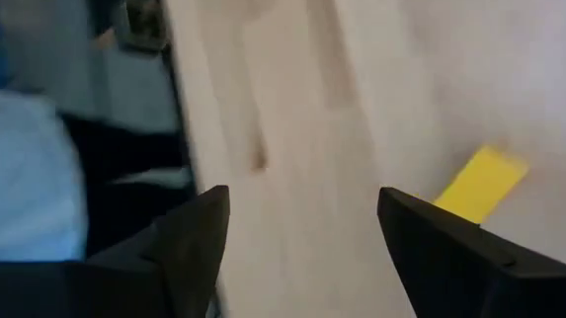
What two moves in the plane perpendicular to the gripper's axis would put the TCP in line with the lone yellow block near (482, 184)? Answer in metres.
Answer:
You'd move 0.101 metres right and 0.027 metres down.
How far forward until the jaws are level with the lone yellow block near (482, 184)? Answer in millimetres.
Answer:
About 58 millimetres, forward only.
